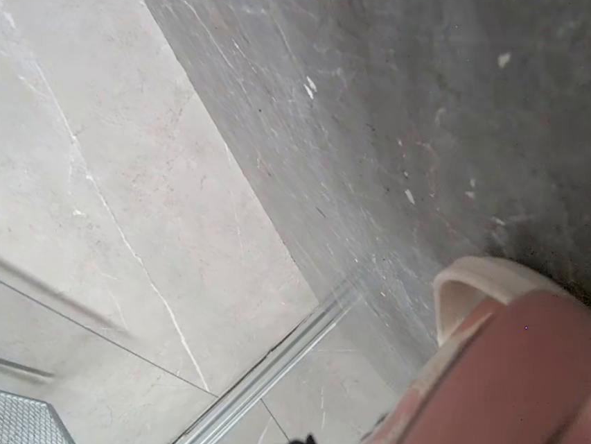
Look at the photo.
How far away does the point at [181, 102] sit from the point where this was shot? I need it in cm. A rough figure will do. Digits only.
45
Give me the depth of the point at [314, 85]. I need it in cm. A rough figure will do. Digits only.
17
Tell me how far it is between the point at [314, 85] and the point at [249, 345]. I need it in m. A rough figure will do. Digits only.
0.68
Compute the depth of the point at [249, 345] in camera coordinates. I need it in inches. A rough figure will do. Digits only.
32
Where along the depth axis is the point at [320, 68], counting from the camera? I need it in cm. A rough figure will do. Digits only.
15
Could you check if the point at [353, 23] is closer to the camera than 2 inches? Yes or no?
No
